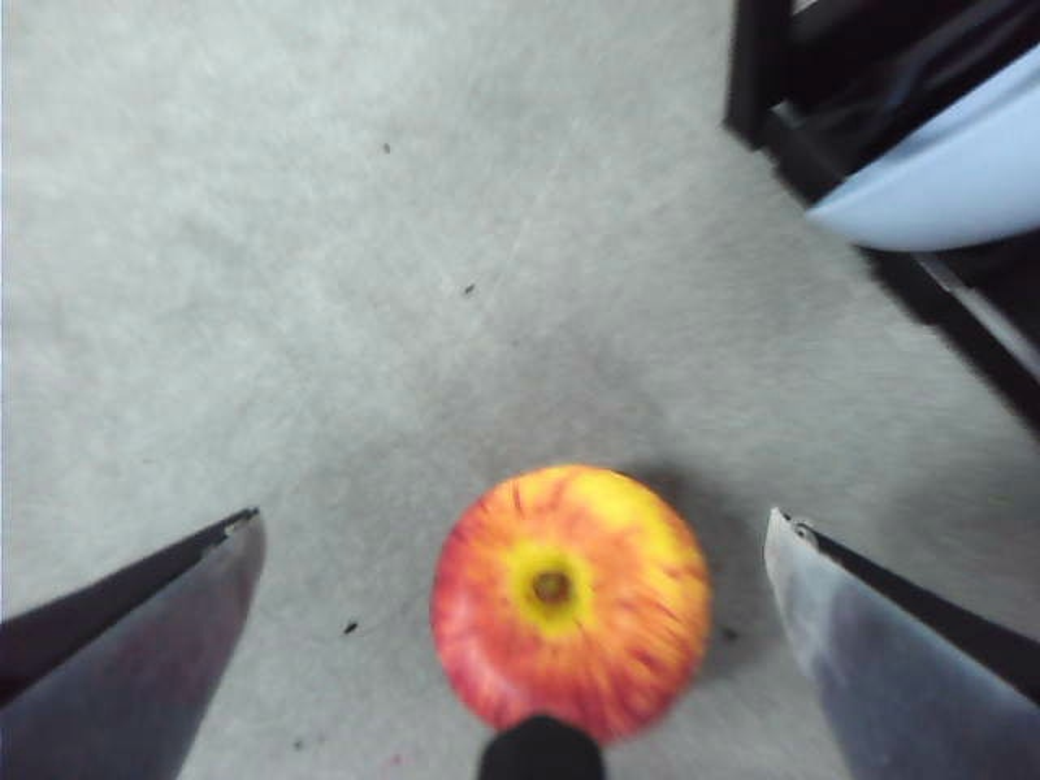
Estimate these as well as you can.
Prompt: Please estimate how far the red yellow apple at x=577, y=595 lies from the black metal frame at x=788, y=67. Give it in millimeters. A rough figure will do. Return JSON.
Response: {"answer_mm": 172}

